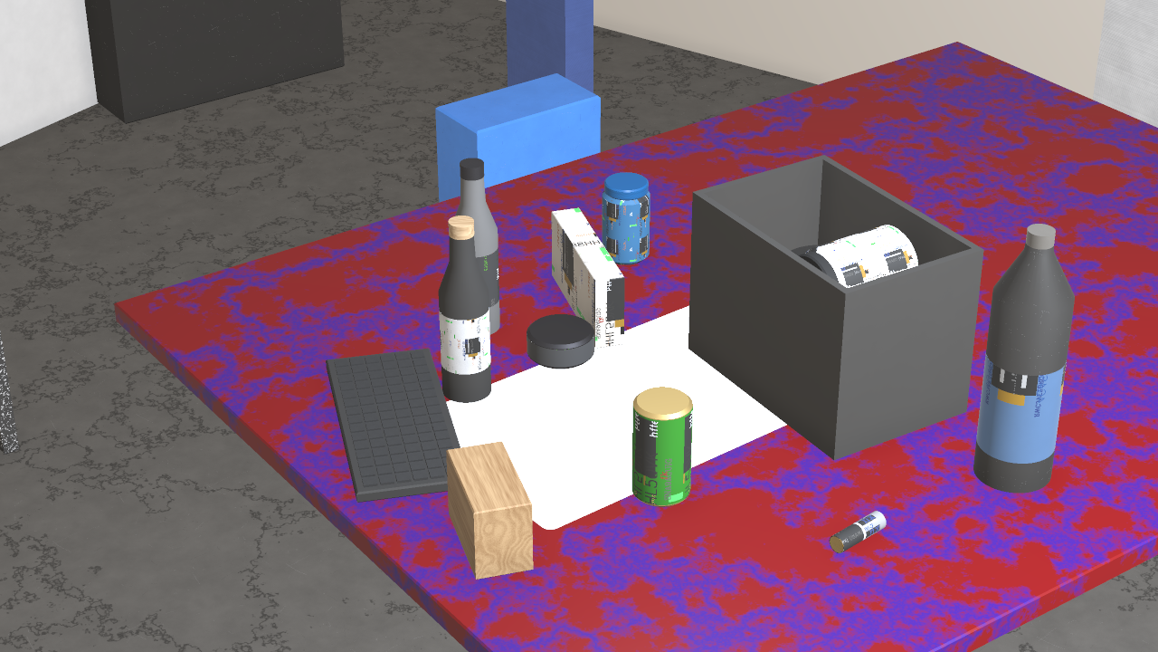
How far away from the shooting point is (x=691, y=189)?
9.932 feet

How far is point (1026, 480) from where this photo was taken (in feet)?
7.689

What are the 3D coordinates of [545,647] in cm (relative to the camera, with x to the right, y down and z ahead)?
(-3.4, 32.7, 211.4)

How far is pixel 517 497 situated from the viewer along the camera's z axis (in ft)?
7.196

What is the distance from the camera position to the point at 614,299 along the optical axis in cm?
260.5

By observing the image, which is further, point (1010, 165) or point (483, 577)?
point (1010, 165)

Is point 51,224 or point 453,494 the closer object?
point 453,494

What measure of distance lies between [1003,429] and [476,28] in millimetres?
3625

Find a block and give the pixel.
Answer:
(489, 510)

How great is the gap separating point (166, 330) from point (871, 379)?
35.96 inches

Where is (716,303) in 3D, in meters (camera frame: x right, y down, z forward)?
(0.169, -0.027, 2.543)

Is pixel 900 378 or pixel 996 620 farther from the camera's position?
pixel 900 378

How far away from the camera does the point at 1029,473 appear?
2.339 m

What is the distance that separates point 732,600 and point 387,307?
2.464 feet

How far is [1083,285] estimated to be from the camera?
9.098 feet

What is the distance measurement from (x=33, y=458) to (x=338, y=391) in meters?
1.556

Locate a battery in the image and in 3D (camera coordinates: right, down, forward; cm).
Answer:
(858,532), at (30.2, 22.3, 225.6)

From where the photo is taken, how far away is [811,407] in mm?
2421

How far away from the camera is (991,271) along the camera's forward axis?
2.809 m
